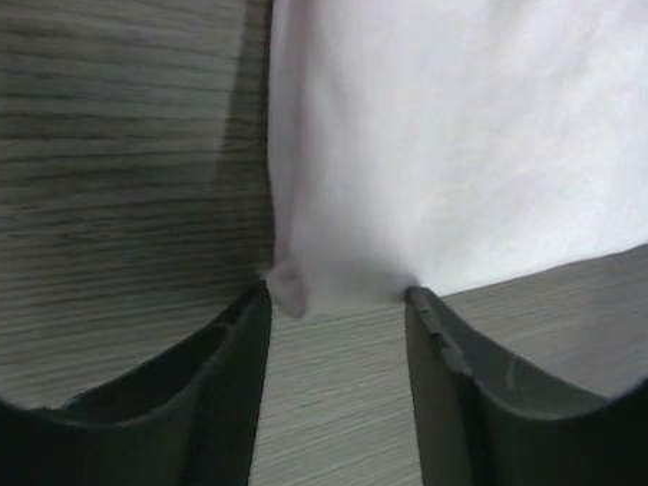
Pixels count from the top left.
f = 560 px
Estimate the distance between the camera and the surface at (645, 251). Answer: 275 millimeters.
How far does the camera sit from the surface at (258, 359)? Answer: 123 millimeters.
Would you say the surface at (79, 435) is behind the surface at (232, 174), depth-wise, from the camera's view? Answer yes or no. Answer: No.
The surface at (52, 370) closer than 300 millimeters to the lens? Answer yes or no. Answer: Yes.
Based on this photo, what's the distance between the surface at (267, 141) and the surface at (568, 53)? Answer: 82 millimeters.
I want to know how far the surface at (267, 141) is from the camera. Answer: 135 millimeters.
